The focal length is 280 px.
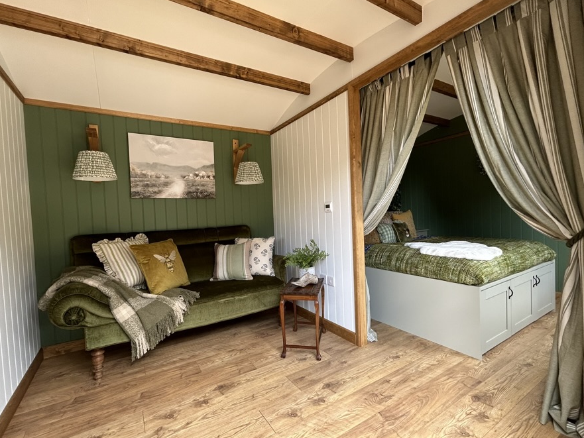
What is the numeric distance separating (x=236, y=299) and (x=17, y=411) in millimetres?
1657

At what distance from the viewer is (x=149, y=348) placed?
2164mm

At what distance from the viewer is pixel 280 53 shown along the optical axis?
2641 millimetres

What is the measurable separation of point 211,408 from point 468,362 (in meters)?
1.98

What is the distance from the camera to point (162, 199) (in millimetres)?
3172

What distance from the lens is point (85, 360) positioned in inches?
94.8

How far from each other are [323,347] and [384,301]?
90 centimetres

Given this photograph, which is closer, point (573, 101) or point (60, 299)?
point (573, 101)

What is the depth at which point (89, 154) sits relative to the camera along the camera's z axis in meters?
2.36

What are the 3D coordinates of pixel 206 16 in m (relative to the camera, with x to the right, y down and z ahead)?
(-0.66, -1.54, 2.12)

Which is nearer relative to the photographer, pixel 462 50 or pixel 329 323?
pixel 462 50

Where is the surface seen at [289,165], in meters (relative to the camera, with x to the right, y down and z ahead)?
(-0.04, -0.68, 3.54)

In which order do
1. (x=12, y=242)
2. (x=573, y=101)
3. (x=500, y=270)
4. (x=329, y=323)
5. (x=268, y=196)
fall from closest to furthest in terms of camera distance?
(x=573, y=101) < (x=12, y=242) < (x=500, y=270) < (x=329, y=323) < (x=268, y=196)

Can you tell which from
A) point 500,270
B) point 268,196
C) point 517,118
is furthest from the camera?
point 268,196

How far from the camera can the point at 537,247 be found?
3.01m

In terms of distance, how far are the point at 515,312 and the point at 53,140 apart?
15.3 ft

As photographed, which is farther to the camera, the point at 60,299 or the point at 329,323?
the point at 329,323

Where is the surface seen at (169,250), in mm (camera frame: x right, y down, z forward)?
(-1253, 327, 2760)

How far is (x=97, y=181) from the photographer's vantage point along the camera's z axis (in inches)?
103

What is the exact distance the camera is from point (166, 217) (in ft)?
10.5

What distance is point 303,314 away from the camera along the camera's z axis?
3268 millimetres

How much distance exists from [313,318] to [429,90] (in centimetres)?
246

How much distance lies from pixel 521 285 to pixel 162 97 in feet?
13.2
